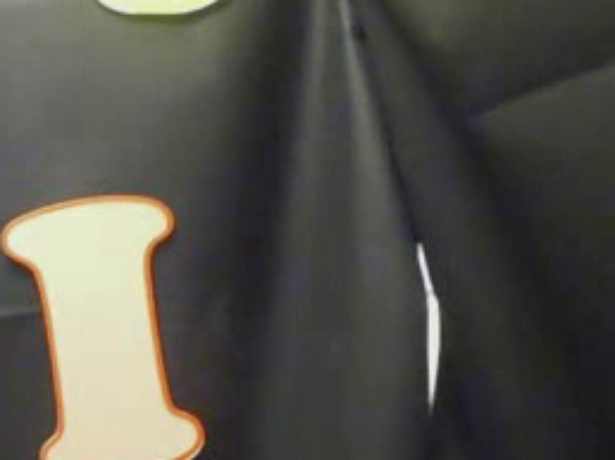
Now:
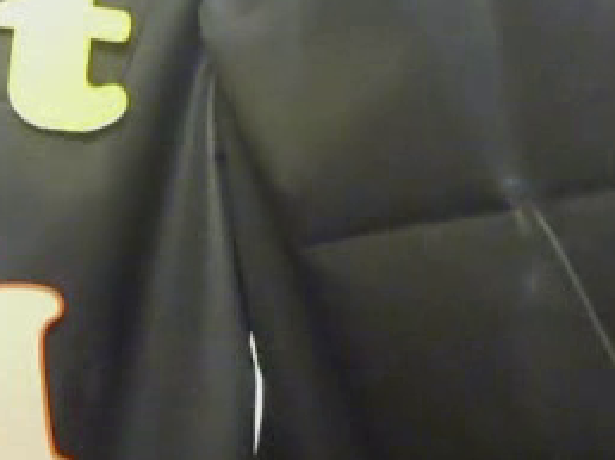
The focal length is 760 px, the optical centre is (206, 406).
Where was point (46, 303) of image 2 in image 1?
[149, 220]
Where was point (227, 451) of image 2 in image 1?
[395, 392]
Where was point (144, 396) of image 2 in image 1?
[287, 329]
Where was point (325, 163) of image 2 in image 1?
[485, 2]
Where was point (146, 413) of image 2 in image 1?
[290, 349]
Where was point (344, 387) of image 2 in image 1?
[541, 312]
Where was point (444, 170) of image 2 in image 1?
out of view
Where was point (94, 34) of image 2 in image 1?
out of view
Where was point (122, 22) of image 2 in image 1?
out of view
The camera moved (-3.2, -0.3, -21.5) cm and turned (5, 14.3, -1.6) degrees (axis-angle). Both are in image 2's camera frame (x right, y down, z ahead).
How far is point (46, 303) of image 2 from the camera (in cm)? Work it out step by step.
Same point in image 1: (149, 220)
Lens distortion: too large to triangulate
Depth by eye ≈ 94.3 cm
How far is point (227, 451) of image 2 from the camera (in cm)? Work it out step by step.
Same point in image 1: (395, 392)
Lens distortion: too large to triangulate
Depth by eye ≈ 100.4 cm
